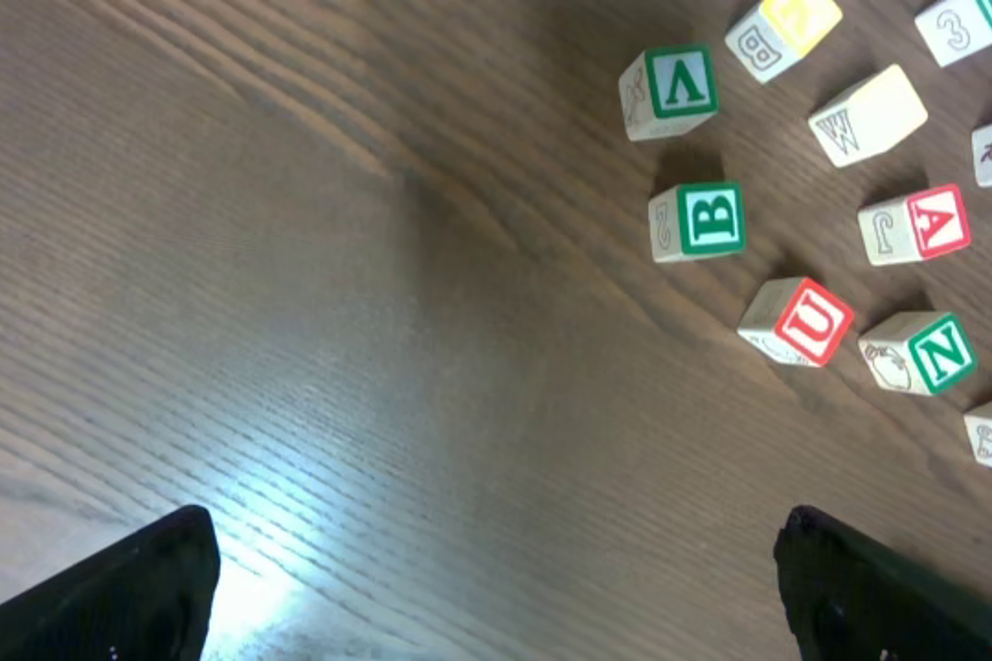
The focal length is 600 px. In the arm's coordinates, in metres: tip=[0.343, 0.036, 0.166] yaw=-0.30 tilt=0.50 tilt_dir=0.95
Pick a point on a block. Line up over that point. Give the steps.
Block: at (796, 320)
Spot straight below the gripper: (423, 410)
Gap right in the picture: about 0.159 m
Gap up in the picture: about 0.043 m
Picture right, in the arm's axes = (cos(yaw), sin(yaw)) = (cos(-0.30), sin(-0.30)) = (0.955, -0.296)
Picture up, in the arm's axes = (-sin(yaw), cos(yaw)) = (0.296, 0.955)
Move = gap right * picture right + gap up * picture up = 0.159 * (0.955, -0.296) + 0.043 * (0.296, 0.955) = (0.165, -0.006) m
Goal = tip + move = (0.343, 0.036) + (0.165, -0.006) = (0.508, 0.030) m
Length of the move = sqrt(0.165^2 + (-0.006)^2) = 0.165 m
Lined up already (within 0.02 m)? 0.165 >= 0.02, so no
